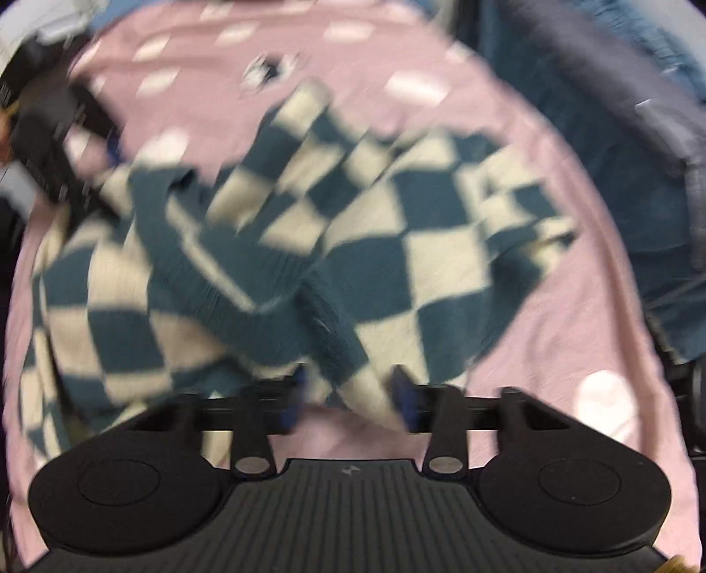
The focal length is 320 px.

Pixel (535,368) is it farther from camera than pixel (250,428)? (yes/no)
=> Yes
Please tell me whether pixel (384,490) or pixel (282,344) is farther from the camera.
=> Pixel (282,344)
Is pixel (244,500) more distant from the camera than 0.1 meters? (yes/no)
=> No
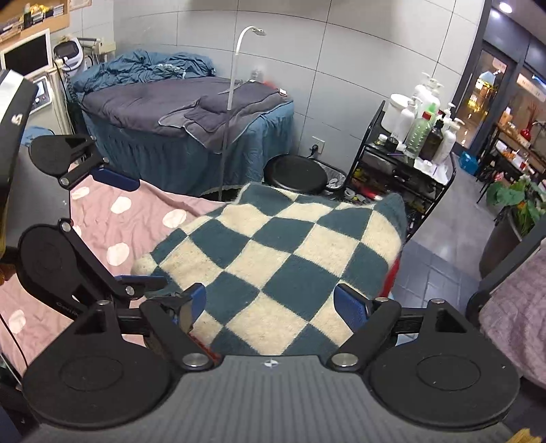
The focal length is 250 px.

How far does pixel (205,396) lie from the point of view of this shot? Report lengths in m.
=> Approximately 0.044 meters
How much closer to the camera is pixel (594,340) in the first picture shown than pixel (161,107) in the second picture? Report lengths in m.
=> 0.787 meters
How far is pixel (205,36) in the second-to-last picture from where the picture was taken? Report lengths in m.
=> Approximately 0.384 meters
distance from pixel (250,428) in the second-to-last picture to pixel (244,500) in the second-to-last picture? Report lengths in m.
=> Approximately 0.025 meters
